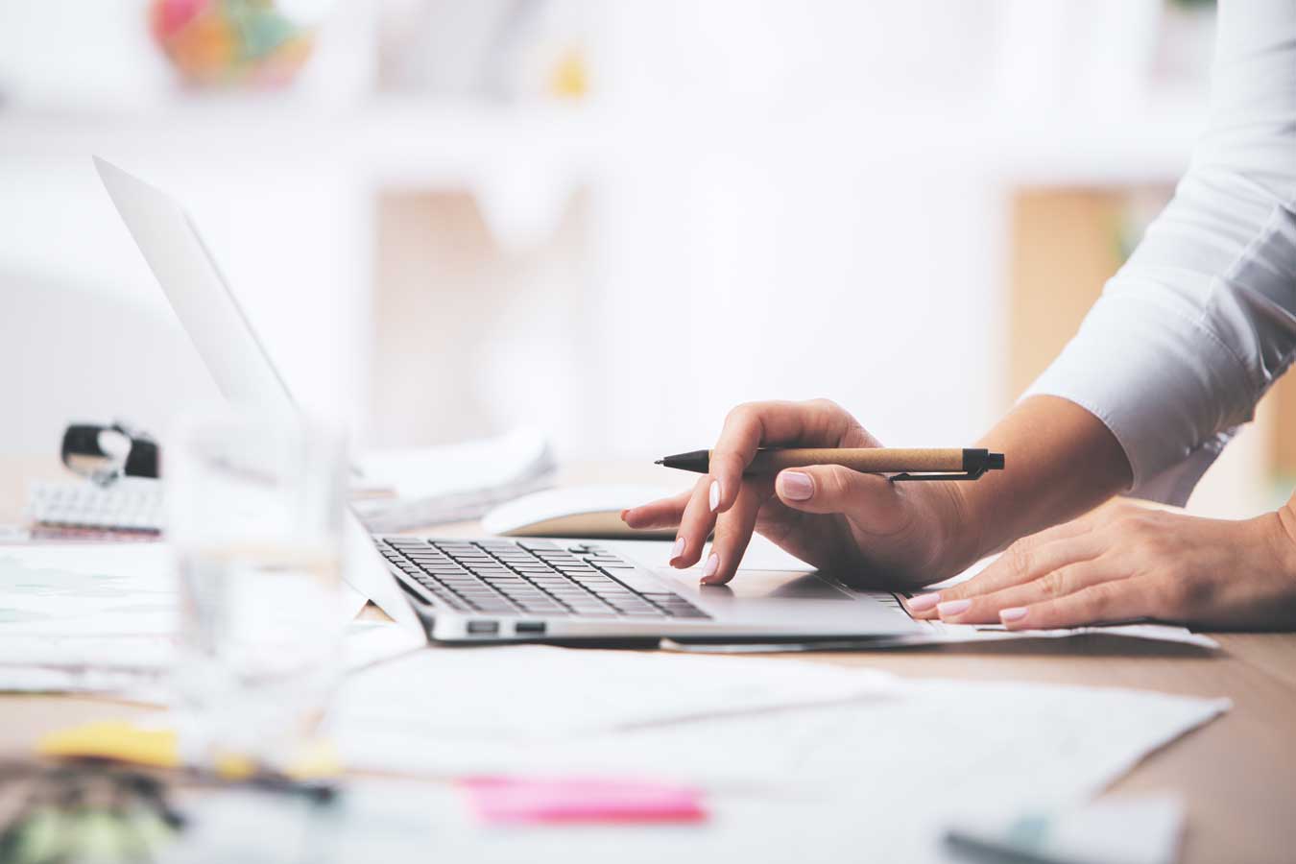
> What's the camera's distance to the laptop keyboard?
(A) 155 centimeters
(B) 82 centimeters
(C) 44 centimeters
(B)
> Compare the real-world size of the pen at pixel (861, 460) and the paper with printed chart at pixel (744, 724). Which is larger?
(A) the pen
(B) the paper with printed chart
(B)
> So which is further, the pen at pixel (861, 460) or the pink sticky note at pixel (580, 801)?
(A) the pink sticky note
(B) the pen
(B)
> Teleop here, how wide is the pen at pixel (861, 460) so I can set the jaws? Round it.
1 centimeter
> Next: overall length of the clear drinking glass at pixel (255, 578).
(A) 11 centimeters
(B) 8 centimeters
(A)
